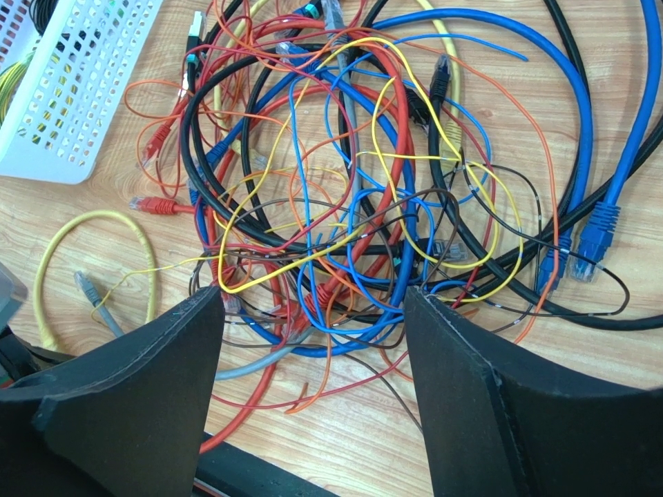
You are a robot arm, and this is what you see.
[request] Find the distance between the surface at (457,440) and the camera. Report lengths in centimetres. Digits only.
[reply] 9.3
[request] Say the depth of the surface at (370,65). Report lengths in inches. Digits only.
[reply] 13.4
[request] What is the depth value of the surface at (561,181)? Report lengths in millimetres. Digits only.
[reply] 273
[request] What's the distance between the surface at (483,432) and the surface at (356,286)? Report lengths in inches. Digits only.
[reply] 7.3
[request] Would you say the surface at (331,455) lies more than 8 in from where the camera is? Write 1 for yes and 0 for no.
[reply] 1
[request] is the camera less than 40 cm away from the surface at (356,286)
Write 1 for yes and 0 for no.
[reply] 1
